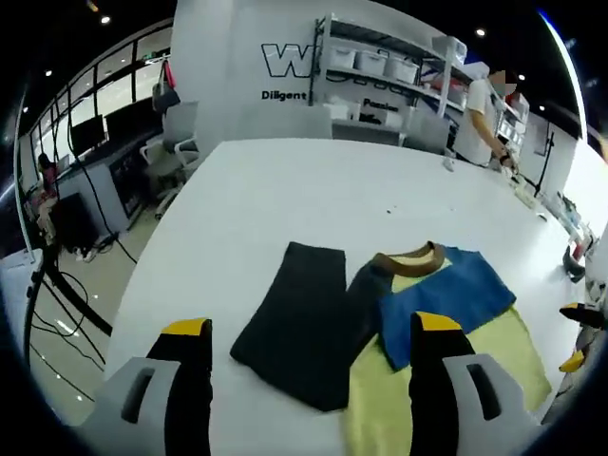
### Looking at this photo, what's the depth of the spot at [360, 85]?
Looks like 207.1 centimetres.

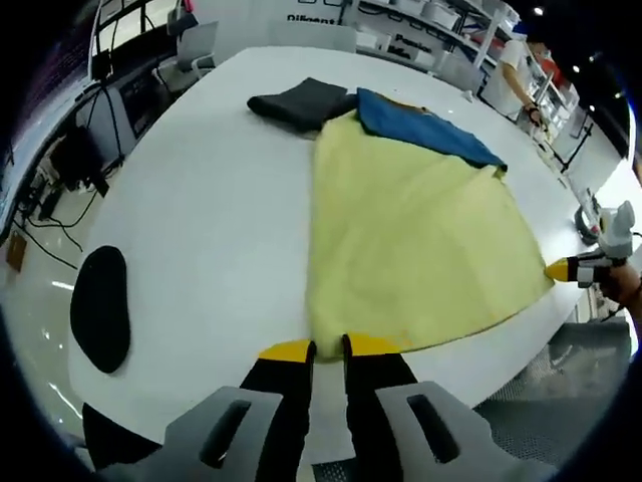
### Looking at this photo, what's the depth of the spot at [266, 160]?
Looks like 20.0 centimetres.

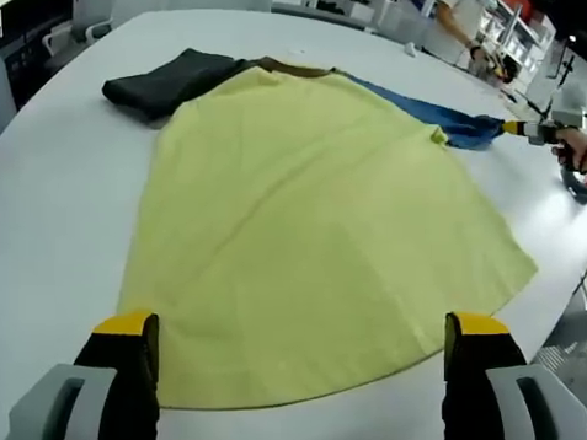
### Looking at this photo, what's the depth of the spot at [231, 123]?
Looks like 23.1 centimetres.

